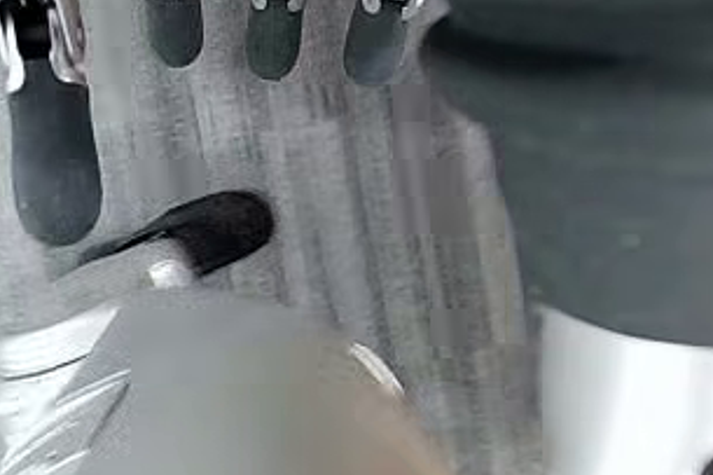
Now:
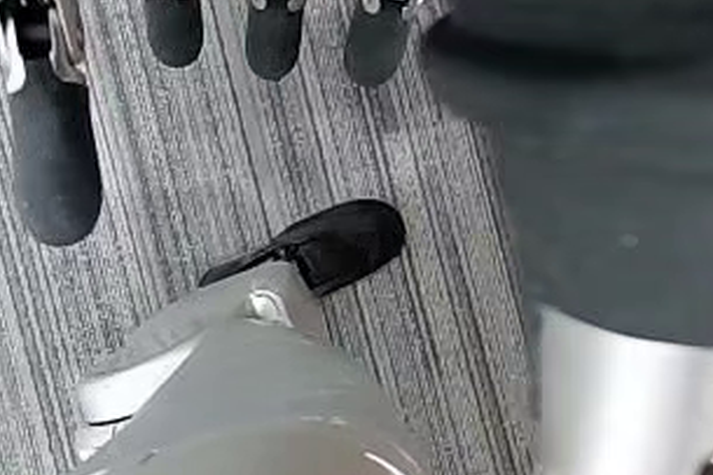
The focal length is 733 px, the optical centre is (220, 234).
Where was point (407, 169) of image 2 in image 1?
[276, 162]
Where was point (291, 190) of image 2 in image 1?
[166, 175]
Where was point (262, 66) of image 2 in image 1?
on the gripper
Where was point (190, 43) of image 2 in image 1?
on the gripper
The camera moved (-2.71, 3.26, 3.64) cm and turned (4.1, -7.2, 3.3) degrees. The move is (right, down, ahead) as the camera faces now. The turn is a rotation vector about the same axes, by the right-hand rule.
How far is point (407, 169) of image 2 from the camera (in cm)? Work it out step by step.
Match in image 1: (276, 162)
Lens distortion: small
Corrected for the turn = (276, 162) rotated by (-4.1, 7.2, -3.3) degrees = (367, 208)
Shift in x = 367 - 407 = -40 px
Pixels from centre = 367 - 220 = 147 px
Depth = (focal length * move right - pixels from centre * move ahead) / shift = (733 * (-2.71) - 147 * 3.64) / (-40) = (-1986.43 - 535.08) / (-40) = -2521.51 / (-40) = 63.0 cm
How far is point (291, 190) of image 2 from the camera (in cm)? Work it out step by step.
Match in image 1: (166, 175)
Lens distortion: small
Corrected for the turn = (166, 175) rotated by (-4.1, 7.2, -3.3) degrees = (256, 228)
Shift in y = 228 - 190 = 38 px
Pixels from centre = 228 - 234 = -6 px
Depth = (focal length * move down - pixels from centre * move ahead) / shift = (733 * 3.26 - (-6) * 3.64) / 38 = (2389.58 - (-21.84)) / 38 = 2411.42 / 38 = 63.5 cm
